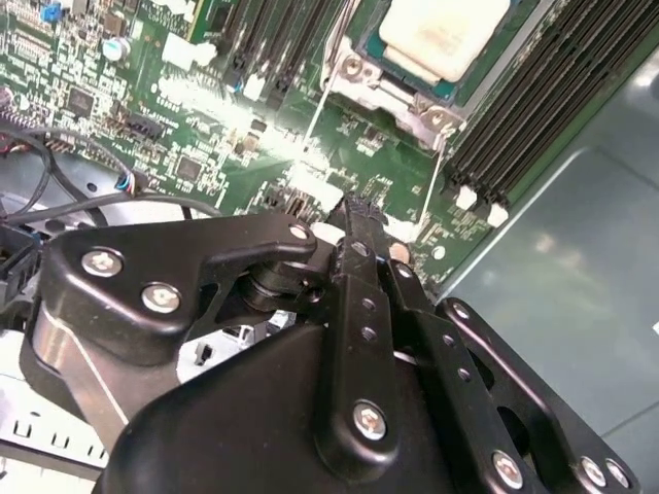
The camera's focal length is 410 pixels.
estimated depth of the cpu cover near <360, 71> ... 18.1 cm
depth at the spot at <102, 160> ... 21.4 cm
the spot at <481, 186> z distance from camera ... 20.7 cm
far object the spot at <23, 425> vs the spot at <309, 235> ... the spot at <23, 425>
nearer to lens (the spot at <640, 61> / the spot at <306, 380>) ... the spot at <306, 380>
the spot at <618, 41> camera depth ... 17.6 cm
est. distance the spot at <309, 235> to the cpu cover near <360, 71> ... 9.9 cm
